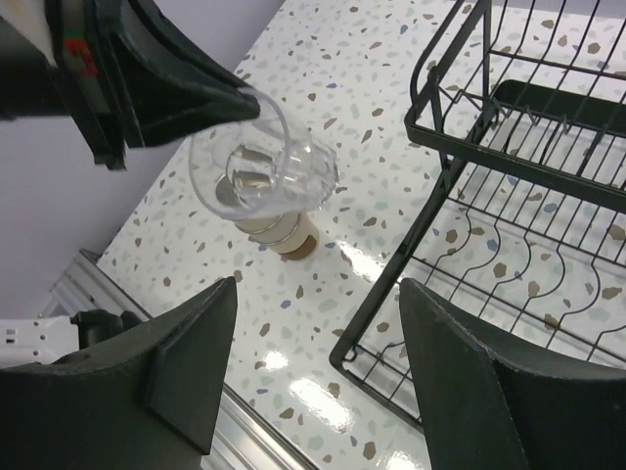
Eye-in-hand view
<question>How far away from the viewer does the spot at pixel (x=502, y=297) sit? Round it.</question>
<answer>44 cm from the camera.</answer>
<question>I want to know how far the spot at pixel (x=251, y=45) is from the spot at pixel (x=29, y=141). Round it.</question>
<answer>Straight line: 45 cm.</answer>
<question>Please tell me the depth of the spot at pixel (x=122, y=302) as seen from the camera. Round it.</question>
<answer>Its depth is about 64 cm.</answer>
